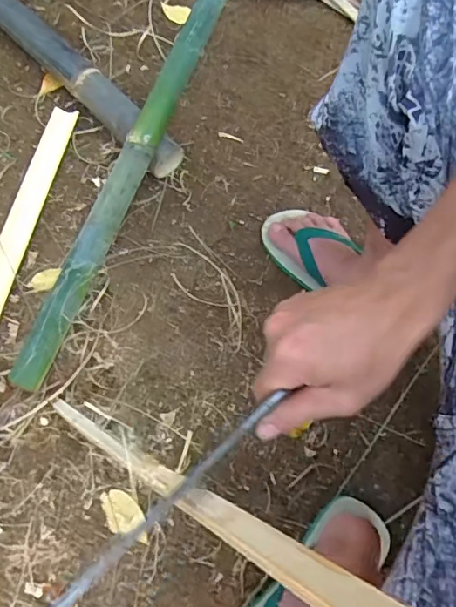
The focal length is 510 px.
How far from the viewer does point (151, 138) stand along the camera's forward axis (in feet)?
2.465

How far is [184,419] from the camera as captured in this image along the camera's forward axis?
0.716 m

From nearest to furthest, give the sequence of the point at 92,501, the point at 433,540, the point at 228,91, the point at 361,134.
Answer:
the point at 433,540, the point at 361,134, the point at 92,501, the point at 228,91

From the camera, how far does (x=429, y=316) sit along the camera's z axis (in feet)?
1.116

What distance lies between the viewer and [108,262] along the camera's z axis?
0.771 m

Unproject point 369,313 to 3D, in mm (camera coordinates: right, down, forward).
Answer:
(92, 5, 343)

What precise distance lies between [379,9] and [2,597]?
2.540 ft

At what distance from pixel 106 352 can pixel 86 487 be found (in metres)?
0.174

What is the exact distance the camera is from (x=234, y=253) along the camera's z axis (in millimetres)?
796

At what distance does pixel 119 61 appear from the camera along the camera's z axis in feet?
2.910

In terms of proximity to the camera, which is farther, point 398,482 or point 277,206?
point 277,206

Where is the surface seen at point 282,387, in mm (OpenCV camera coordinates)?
(34, 52, 345)

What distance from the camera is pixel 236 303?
30.35 inches

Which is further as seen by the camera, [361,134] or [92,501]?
[92,501]

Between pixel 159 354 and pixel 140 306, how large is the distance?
77 mm

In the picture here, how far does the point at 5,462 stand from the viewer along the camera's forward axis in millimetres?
704

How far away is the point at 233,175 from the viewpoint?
0.827m

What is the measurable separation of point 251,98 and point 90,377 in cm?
54.0

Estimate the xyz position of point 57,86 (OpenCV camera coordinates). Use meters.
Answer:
(-0.312, -0.394, 0.866)

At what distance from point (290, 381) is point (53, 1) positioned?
0.977 metres

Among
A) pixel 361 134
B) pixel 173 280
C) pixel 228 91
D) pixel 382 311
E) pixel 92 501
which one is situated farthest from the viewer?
pixel 228 91

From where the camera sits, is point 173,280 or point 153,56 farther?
point 153,56

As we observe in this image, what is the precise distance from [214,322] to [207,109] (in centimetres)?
38.7
